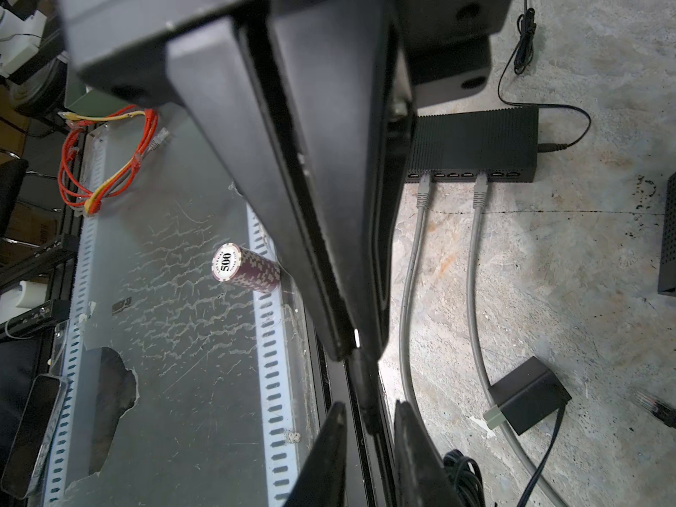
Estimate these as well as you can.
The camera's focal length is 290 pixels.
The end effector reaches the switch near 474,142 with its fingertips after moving 11.2 centimetres right, 4.8 centimetres up and 25.1 centimetres forward.
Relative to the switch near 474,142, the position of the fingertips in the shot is lower.
